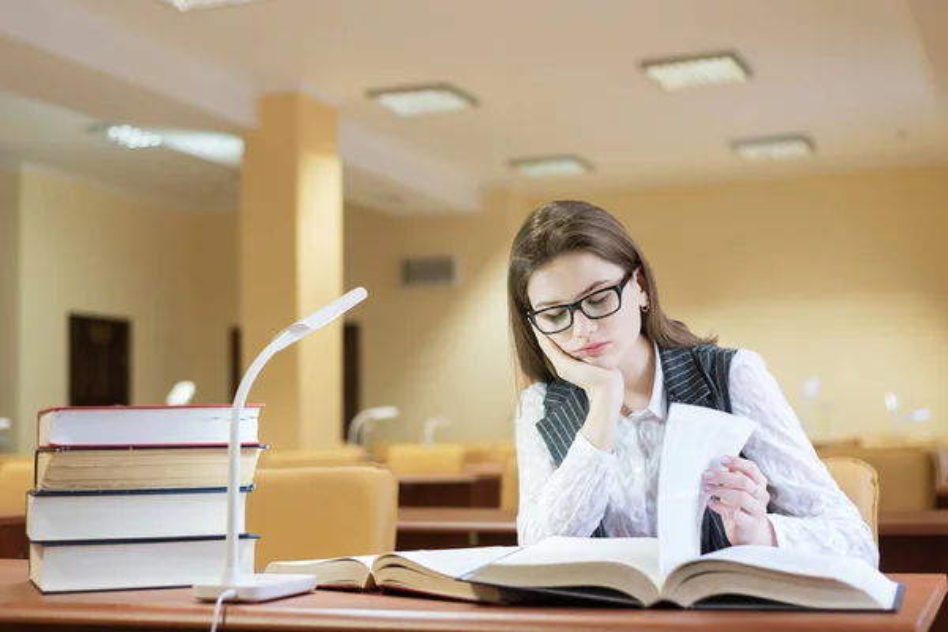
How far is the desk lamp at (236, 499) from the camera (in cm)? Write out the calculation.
Endpoints: (307, 314), (255, 603)
True span ≈ 35.4 cm
Span in the image = √((307 - 255)² + (603 - 314)²) = 294 px
Focal length ≈ 1270 px
Depth = focal length × true span / span in the image = 1270 × 35.4 / 294 = 152.9 cm
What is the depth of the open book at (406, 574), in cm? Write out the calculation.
Endpoints: (266, 566), (486, 564)
True span ≈ 26.2 cm
Span in the image = √((486 - 266)² + (566 - 564)²) = 220 px
Depth = focal length × true span / span in the image = 1270 × 26.2 / 220 = 151.2 cm
